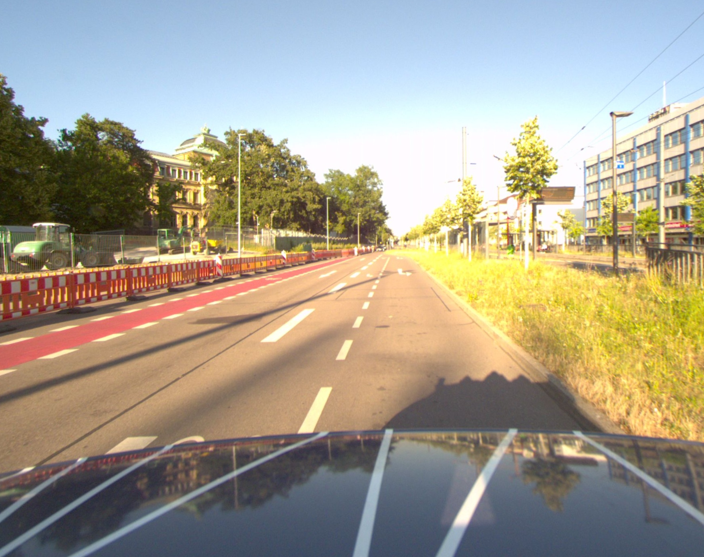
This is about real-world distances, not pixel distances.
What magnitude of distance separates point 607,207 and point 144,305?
115 ft

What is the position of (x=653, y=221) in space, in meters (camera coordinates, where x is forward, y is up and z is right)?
(42.99, 7.17, 39.05)

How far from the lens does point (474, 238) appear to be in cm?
2663

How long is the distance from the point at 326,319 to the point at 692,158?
56075 millimetres

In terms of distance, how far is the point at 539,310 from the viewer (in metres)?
7.78

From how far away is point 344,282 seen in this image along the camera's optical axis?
16404 millimetres

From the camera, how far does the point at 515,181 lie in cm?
1204

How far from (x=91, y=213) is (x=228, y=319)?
1609 inches

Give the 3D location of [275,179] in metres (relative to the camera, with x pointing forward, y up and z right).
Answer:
(67.01, 17.99, -13.36)

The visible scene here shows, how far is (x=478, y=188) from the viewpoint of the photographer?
21221 mm

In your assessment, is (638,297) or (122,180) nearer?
(638,297)

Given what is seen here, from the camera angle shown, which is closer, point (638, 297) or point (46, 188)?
point (638, 297)

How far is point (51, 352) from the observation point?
284 inches

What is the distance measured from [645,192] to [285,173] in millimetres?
64806

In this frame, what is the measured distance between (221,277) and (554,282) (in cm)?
1467

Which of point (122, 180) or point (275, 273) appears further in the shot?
point (122, 180)

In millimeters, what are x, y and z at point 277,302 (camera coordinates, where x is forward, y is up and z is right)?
(11674, -687, -2207)

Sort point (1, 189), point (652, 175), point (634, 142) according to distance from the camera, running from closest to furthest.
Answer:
1. point (1, 189)
2. point (652, 175)
3. point (634, 142)

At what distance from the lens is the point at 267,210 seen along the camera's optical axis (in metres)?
62.7

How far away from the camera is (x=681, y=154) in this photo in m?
42.2

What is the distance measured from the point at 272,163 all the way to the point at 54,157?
35.7 meters

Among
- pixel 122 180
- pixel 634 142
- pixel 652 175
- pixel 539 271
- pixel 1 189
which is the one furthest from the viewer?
pixel 634 142

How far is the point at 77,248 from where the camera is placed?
78.7 feet
